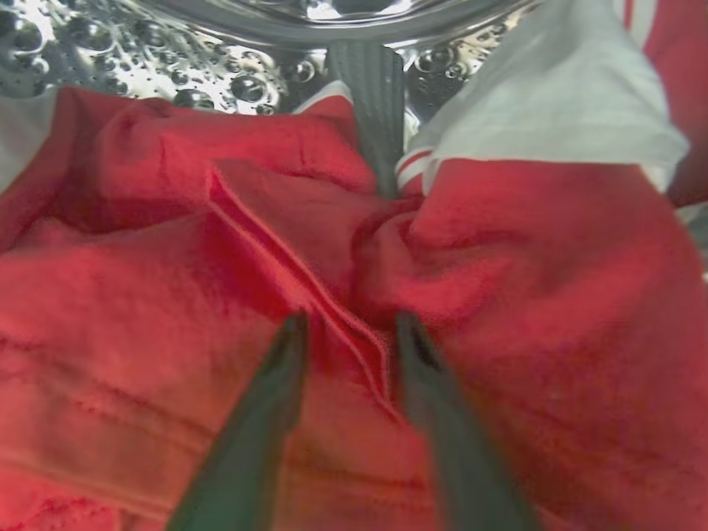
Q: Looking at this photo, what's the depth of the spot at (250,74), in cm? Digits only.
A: 26.3
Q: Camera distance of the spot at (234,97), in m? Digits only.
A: 0.256
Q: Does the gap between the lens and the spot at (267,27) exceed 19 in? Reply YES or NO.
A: NO
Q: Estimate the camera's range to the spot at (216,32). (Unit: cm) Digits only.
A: 26.0
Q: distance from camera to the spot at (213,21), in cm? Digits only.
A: 26.0
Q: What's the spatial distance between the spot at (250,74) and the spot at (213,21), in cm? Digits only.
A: 4.6
